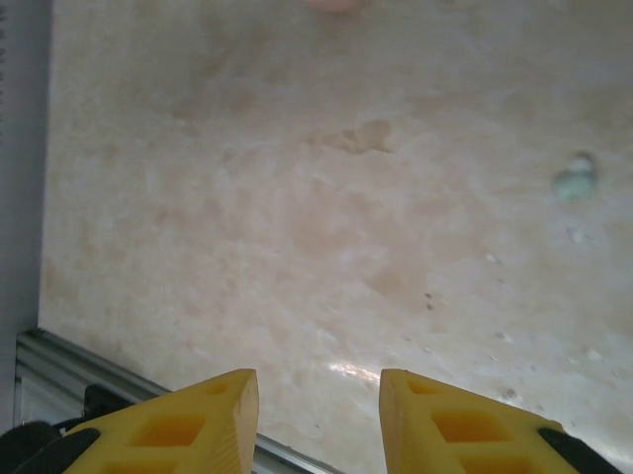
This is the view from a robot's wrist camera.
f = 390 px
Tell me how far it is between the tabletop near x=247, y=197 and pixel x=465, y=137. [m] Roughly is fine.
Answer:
Just about 0.20 meters.
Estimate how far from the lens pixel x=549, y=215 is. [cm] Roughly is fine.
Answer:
Maybe 24 centimeters.
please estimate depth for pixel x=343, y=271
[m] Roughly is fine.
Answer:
0.32 meters from the camera.
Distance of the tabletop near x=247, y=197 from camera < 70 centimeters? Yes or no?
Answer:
yes
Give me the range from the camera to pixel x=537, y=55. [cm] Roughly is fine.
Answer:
Looks like 25 centimeters.
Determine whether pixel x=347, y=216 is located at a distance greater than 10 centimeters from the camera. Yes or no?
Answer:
yes
